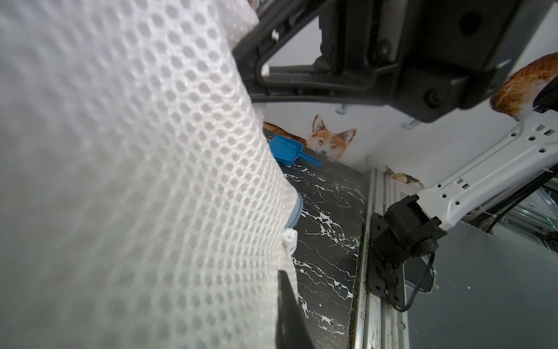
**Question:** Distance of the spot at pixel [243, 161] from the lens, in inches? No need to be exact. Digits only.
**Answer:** 3

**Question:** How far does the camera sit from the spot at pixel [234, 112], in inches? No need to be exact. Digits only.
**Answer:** 3

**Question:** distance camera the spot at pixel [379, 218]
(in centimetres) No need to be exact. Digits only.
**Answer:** 51

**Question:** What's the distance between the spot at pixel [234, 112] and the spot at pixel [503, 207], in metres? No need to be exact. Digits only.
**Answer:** 0.81

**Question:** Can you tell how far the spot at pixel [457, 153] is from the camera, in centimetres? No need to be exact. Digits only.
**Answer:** 55

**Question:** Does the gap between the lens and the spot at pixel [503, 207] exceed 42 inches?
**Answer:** No

